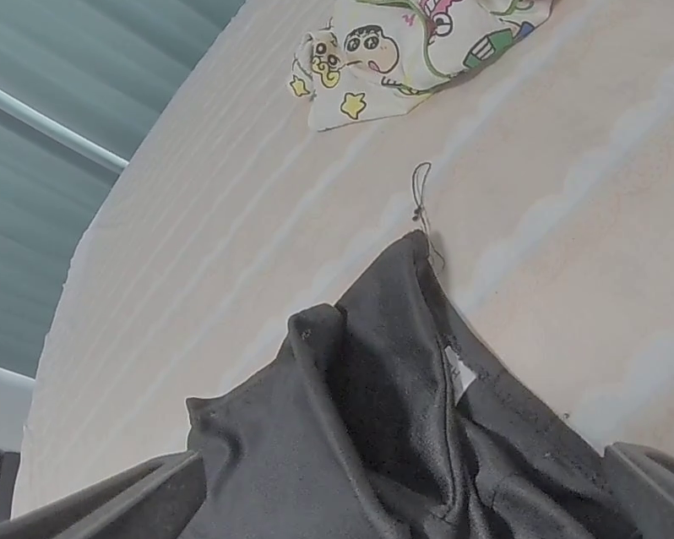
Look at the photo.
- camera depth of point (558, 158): 17 cm
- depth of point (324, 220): 30 cm
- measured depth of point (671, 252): 12 cm
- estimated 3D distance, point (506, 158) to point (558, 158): 3 cm
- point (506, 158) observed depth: 20 cm
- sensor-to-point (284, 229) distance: 33 cm
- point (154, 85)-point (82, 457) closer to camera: point (82, 457)
